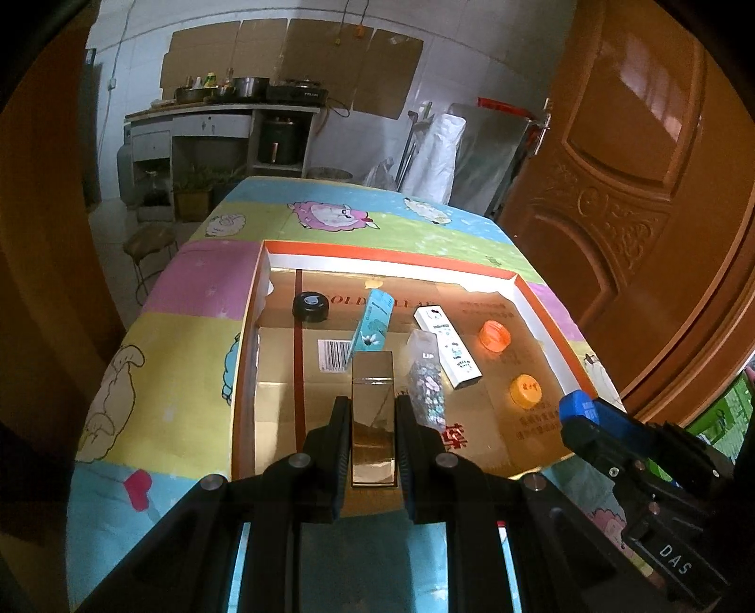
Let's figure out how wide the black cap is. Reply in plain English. Close to 2.9 cm.
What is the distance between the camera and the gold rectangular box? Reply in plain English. Close to 10.9 cm.
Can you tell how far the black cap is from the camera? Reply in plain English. It's about 22.4 cm away.
